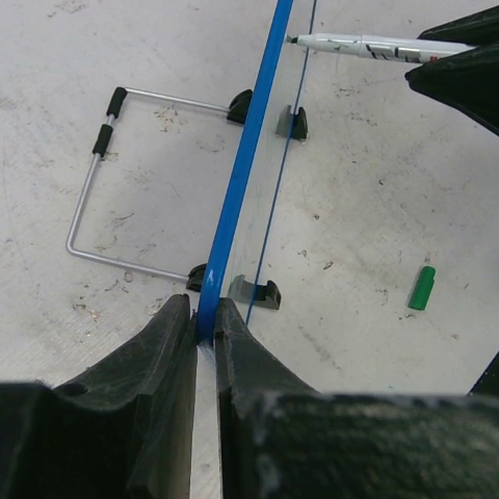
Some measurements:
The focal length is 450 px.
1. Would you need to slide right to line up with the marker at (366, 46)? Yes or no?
yes
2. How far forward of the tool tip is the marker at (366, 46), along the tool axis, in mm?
about 127 mm
